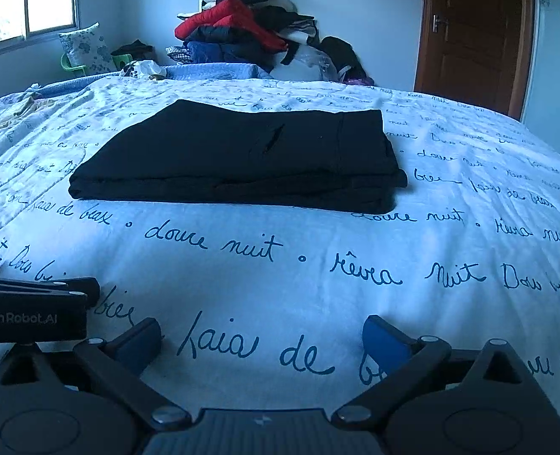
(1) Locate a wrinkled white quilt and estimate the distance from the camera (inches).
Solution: <308, 260>, 7 inches
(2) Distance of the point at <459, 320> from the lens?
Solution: approx. 5 inches
